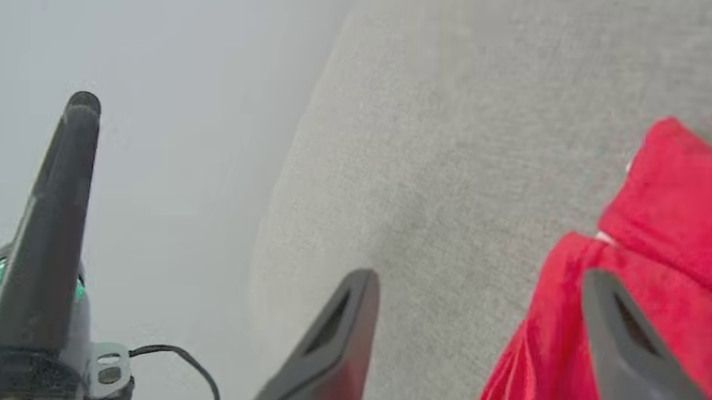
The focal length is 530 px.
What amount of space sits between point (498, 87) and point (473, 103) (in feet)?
0.060

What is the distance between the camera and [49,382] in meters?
0.210

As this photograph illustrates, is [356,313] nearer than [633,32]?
Yes

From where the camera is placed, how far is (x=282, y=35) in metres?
0.745

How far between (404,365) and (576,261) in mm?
123

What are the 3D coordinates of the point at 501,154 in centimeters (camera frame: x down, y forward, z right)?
(-2.4, 25.9, 7.3)

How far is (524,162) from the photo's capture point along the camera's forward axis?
9.60 inches

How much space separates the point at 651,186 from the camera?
0.571 ft

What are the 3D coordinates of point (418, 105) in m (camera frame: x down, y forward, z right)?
(-0.061, 0.347, 0.041)

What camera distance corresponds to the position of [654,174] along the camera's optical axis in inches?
6.89

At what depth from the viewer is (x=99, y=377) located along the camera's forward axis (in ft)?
0.775

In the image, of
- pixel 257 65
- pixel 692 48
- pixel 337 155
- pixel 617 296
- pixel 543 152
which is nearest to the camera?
pixel 617 296

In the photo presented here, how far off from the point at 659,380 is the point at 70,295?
20.7 cm

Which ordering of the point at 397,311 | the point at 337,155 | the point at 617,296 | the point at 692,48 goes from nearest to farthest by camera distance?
the point at 617,296 → the point at 692,48 → the point at 397,311 → the point at 337,155

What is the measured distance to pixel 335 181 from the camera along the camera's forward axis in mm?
407

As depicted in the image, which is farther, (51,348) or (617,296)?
(51,348)

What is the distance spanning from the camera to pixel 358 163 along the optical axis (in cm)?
38.4

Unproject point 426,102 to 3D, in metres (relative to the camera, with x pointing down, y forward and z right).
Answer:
(-0.062, 0.340, 0.045)

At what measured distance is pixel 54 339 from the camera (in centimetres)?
20.8

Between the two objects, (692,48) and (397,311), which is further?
(397,311)

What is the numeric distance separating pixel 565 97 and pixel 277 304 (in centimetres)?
27.4

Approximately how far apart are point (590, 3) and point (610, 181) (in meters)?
0.104

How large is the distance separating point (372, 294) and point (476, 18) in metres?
0.272
